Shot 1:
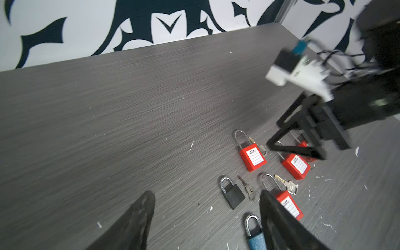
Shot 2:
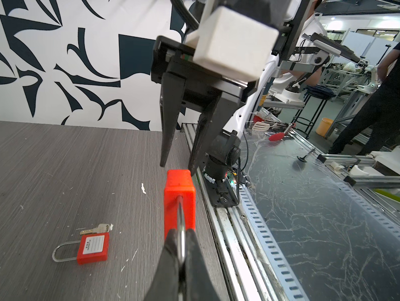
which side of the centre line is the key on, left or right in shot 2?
left
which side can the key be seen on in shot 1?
right
